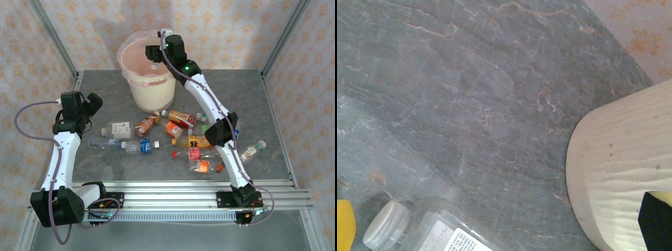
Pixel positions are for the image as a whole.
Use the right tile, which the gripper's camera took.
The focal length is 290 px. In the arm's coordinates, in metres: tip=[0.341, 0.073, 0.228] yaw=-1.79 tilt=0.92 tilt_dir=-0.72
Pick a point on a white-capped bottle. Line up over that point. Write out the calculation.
White-capped bottle: pixel (447, 247)
Where the gripper would land: (376, 200)
Gap right in the picture ≈ 0.051 m
Gap up in the picture ≈ -0.037 m
Picture right, in the arm's axes = (cos(yaw), sin(yaw)) = (cos(-1.79), sin(-1.79)) = (-0.217, -0.976)
Picture up, in the arm's axes = (-sin(yaw), cos(yaw)) = (0.976, -0.217)
Move = gap right * picture right + gap up * picture up = 0.051 * (-0.217, -0.976) + (-0.037) * (0.976, -0.217) = (-0.047, -0.042) m
Target = tip + move = (0.341, 0.073) + (-0.047, -0.042) = (0.294, 0.031) m
Distance to move = sqrt((-0.047)^2 + (-0.042)^2) = 0.063 m
Lined up before the move (within 0.02 m)? 0.063 >= 0.02, so no
